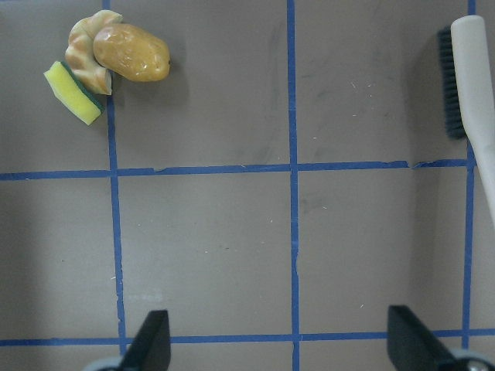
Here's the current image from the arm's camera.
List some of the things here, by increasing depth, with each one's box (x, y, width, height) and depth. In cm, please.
1. white brush: [439, 15, 56, 211], 42.3 cm
2. brown toy potato: [93, 23, 76, 59], 42.8 cm
3. yellow green sponge: [44, 61, 60, 64], 42.8 cm
4. beige toy dumpling: [65, 10, 58, 85], 44.6 cm

